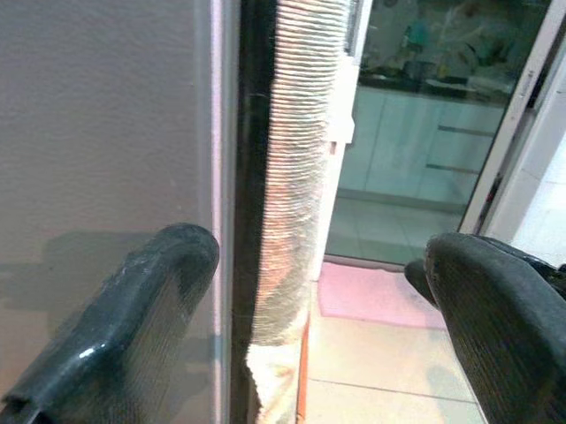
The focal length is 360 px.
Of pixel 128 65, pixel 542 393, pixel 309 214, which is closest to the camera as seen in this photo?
pixel 542 393

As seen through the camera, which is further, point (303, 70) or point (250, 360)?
point (250, 360)

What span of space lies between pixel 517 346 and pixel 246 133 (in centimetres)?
9.4

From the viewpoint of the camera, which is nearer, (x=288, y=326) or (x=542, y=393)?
(x=542, y=393)

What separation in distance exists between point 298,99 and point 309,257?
0.077 meters

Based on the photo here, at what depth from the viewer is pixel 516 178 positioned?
1.220 m

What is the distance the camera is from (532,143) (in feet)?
3.759

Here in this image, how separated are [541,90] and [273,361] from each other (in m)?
1.278

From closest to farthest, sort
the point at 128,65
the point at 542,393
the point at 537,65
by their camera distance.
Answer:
the point at 542,393, the point at 128,65, the point at 537,65

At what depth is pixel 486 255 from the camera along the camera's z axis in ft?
0.254

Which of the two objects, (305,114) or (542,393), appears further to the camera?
(305,114)

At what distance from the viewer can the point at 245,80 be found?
0.113 meters

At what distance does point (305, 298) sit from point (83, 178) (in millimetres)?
116

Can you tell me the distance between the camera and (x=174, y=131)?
0.389 feet

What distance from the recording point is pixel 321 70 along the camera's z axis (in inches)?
4.80

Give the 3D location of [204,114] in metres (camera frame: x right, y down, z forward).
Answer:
(-0.027, -0.033, 0.115)

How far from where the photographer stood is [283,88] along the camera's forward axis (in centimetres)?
11.7

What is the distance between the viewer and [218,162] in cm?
12.4

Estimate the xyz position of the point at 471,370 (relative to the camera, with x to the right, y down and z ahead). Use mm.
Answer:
(41, 34, 79)

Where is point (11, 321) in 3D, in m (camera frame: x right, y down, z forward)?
(-0.136, 0.051, 0.174)

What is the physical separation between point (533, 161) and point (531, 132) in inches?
3.70

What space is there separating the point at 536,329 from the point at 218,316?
0.410 feet

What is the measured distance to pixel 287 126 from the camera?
4.92 inches
